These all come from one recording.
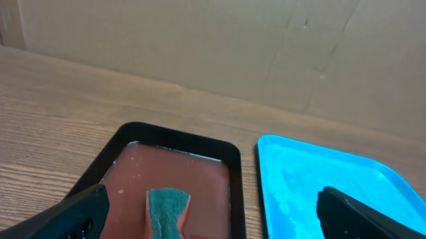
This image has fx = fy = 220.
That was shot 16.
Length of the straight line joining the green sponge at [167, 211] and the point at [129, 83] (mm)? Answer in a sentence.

Measured point to point, the green sponge at [167, 211] and the point at [129, 83] are 397 millimetres apart.

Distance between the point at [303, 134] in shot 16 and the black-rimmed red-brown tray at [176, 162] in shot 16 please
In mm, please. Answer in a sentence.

In the real scene, the point at [303, 134] in shot 16 and the black-rimmed red-brown tray at [176, 162] in shot 16 are separated by 342 millimetres, point to point.

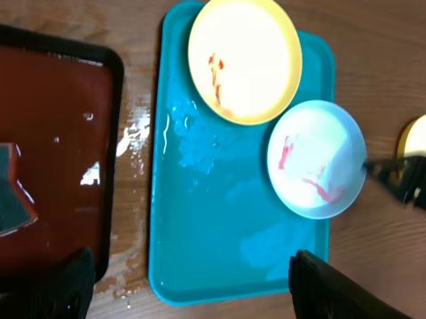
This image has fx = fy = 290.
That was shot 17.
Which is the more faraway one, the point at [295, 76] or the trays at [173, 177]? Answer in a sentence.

Comparing the trays at [173, 177] and the point at [295, 76], the more distant object is the point at [295, 76].

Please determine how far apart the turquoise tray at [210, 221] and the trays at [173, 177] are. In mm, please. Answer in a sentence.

The distance of the turquoise tray at [210, 221] from the trays at [173, 177] is about 85 millimetres.

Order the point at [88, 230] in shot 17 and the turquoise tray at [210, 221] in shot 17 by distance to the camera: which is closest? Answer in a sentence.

Of the point at [88, 230] in shot 17 and the turquoise tray at [210, 221] in shot 17, nearest the camera position is the point at [88, 230] in shot 17.

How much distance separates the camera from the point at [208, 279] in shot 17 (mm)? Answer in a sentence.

The point at [208, 279] in shot 17 sits 413 millimetres from the camera.

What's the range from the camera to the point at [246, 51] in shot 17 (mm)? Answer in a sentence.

The point at [246, 51] in shot 17 has a depth from the camera of 434 millimetres.

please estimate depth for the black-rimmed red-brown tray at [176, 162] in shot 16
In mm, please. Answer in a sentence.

Seen from the camera, the black-rimmed red-brown tray at [176, 162] in shot 16 lies at a depth of 335 millimetres.

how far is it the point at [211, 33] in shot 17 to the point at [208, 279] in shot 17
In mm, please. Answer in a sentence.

The distance separating the point at [211, 33] in shot 17 and the point at [208, 279] in shot 17 is roughly 350 millimetres.

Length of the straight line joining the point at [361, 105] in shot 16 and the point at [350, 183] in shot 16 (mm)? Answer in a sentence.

The distance of the point at [361, 105] in shot 16 from the point at [350, 183] in shot 16 is about 349 millimetres.

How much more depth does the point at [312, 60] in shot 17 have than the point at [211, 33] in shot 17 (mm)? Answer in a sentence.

The point at [312, 60] in shot 17 is more remote from the camera than the point at [211, 33] in shot 17 by 96 millimetres.

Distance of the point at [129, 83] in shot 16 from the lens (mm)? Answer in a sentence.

The scene depth at the point at [129, 83] in shot 16 is 542 millimetres.

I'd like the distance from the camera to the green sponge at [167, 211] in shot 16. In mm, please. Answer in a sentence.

In camera coordinates, the green sponge at [167, 211] in shot 16 has a depth of 236 millimetres.

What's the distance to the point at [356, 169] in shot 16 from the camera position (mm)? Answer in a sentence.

As far as I can tell, the point at [356, 169] in shot 16 is 441 millimetres from the camera.

